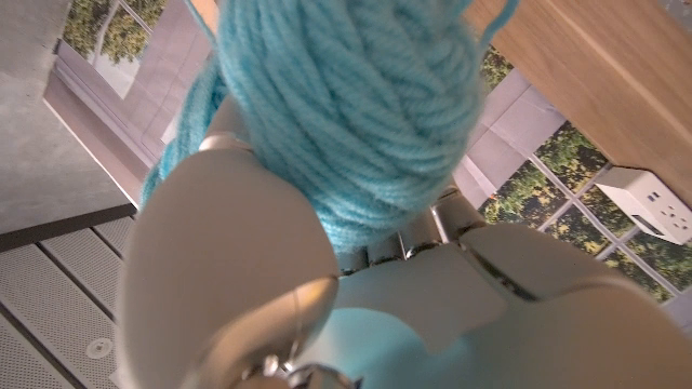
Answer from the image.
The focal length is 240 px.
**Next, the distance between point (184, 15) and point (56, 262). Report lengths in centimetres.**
117.5 centimetres

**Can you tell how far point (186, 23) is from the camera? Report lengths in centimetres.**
59.9 centimetres

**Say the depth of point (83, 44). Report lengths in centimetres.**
67.3 centimetres

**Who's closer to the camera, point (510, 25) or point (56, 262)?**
point (510, 25)

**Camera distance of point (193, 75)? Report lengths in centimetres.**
62.4 centimetres

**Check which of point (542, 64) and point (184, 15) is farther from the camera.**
point (184, 15)

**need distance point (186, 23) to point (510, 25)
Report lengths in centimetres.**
71.3 centimetres

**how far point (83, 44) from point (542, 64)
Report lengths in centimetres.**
111.9 centimetres

